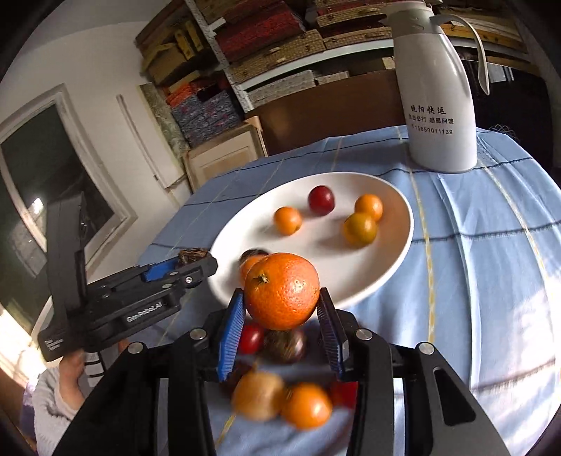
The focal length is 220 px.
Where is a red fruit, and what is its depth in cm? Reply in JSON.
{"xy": [320, 198], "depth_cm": 28.5}
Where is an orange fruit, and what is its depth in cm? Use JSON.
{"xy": [281, 287], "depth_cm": 11.1}
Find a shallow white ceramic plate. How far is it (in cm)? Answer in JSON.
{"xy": [351, 273], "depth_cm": 21.4}
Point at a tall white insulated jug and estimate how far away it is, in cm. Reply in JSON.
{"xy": [437, 102], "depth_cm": 20.8}
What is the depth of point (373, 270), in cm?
19.8
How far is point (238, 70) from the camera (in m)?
0.927
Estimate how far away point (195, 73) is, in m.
1.109
